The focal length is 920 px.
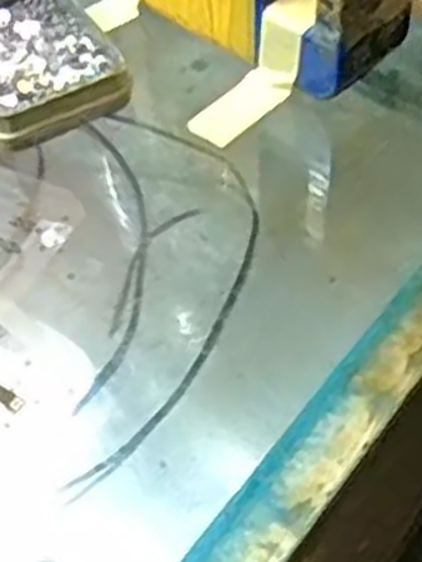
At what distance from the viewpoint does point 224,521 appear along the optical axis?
0.25 meters

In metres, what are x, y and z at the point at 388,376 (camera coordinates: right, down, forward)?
(0.055, 0.029, 0.280)

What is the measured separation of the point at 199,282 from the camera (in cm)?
50.6

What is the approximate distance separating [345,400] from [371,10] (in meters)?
0.14

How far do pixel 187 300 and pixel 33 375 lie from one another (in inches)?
8.83

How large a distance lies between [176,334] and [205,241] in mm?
63

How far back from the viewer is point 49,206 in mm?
541

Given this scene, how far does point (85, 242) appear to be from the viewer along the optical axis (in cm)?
53.4

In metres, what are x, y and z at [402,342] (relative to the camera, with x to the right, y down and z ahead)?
(0.060, 0.019, 0.287)

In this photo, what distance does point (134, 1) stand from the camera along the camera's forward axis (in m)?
0.39

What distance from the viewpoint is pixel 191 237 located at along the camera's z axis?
0.52 metres

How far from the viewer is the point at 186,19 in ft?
1.24

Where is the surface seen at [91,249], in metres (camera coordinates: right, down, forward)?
(-0.068, -0.019, 0.531)

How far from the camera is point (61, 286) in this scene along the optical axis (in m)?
0.51

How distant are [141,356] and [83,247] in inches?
3.53

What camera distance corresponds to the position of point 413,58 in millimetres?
585
